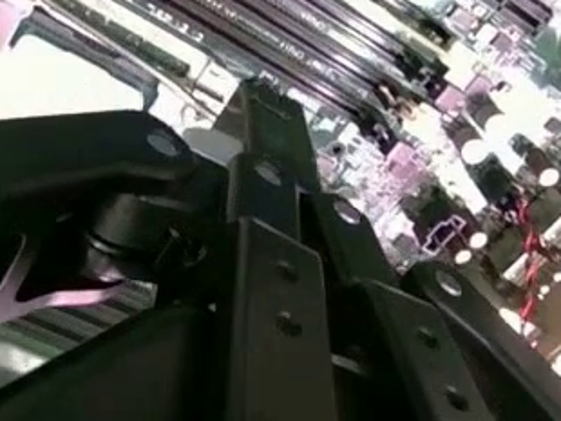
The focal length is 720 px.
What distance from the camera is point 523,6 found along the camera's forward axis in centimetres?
19.9

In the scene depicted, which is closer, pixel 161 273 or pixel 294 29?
pixel 161 273

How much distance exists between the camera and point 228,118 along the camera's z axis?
149mm

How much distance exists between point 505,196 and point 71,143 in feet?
0.506

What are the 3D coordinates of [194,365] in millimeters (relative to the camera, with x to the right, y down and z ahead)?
(-10, 18, 83)

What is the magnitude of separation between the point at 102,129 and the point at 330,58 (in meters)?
0.108

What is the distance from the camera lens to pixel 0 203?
85 millimetres

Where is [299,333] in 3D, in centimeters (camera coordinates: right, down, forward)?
(0.2, 1.5, 8.7)

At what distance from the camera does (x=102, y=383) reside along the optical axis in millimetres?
74

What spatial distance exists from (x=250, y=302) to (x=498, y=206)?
155 millimetres

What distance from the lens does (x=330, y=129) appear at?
220 mm

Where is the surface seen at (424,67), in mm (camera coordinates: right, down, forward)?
(39, -40, 202)

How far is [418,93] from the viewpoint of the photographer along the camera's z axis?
207 mm

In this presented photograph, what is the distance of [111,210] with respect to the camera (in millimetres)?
106

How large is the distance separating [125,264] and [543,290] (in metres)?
0.173

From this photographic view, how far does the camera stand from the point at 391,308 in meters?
0.103

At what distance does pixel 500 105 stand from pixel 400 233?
0.171 feet

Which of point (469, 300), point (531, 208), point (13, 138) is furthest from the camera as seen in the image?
point (531, 208)

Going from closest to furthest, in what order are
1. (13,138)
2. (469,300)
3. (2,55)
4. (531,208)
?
(13,138) < (469,300) < (2,55) < (531,208)

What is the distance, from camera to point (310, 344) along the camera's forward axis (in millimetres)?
86

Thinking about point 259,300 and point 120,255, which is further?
point 120,255

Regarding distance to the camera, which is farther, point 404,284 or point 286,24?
point 286,24

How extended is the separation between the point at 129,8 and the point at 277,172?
88 millimetres
